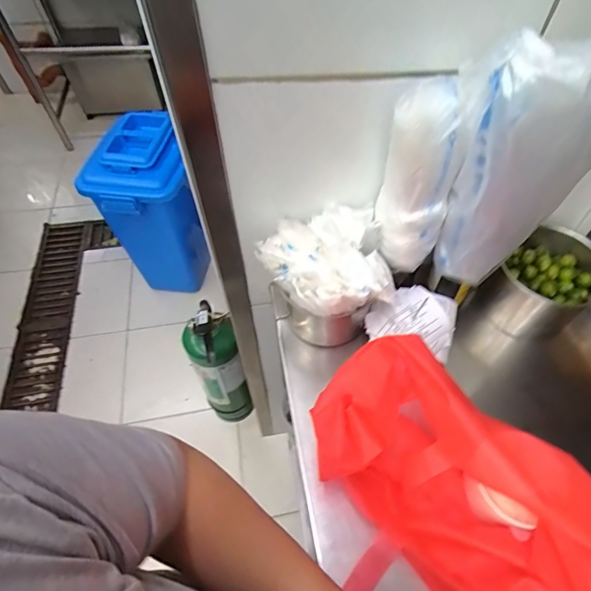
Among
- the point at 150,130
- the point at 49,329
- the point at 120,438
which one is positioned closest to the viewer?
the point at 120,438

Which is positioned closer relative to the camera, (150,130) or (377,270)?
(377,270)

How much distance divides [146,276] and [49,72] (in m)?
1.360

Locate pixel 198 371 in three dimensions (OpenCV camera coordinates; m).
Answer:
(-0.229, 0.190, 0.951)

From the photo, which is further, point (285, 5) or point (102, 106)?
point (102, 106)

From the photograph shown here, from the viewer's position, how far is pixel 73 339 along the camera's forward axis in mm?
1605

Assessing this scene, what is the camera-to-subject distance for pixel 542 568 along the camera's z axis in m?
0.344

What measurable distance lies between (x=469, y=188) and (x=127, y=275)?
1.674 meters

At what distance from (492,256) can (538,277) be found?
195 millimetres

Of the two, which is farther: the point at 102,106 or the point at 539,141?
the point at 102,106

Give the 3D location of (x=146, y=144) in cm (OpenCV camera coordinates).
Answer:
(-47.3, -48.1, 136.3)

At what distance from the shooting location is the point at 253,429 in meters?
1.365

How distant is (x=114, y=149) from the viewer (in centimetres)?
134.8

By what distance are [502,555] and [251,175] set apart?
0.556 meters

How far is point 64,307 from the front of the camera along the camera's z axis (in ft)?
5.650

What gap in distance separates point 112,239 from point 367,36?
5.543 feet

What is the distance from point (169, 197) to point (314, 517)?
3.602 ft

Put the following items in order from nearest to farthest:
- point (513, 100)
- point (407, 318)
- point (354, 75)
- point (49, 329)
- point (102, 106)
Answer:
point (513, 100), point (354, 75), point (407, 318), point (49, 329), point (102, 106)

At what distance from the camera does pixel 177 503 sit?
30.8 cm

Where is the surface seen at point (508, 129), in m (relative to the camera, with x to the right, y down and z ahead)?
(0.209, -0.159, 0.375)

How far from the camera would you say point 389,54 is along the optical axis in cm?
51.1

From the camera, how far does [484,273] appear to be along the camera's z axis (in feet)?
1.792

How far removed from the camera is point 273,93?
46.8 centimetres
